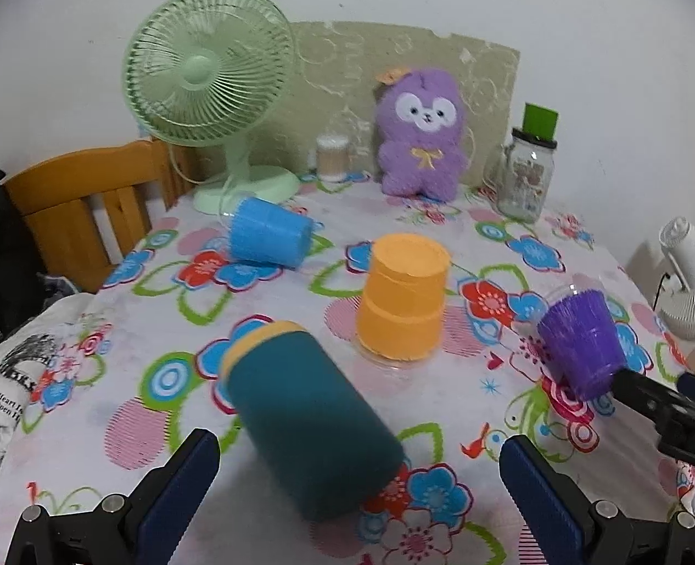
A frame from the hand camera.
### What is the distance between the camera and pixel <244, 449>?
about 7.4 inches

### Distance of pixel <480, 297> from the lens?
about 12.5 inches

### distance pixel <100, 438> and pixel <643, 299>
about 24.9 inches

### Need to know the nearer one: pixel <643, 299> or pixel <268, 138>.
pixel <643, 299>

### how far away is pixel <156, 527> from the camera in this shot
about 2.2 inches

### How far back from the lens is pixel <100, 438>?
about 7.1 inches

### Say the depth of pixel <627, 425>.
about 7.5 inches

